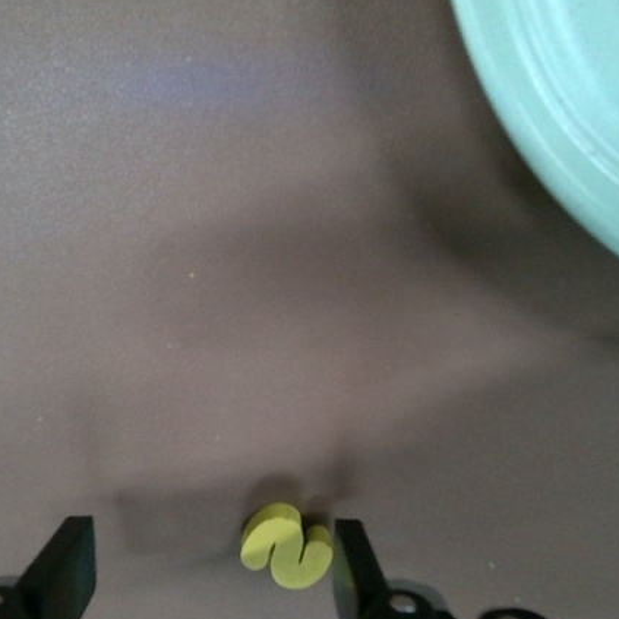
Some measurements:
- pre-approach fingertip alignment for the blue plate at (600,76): Right: 9 cm, up: 12 cm
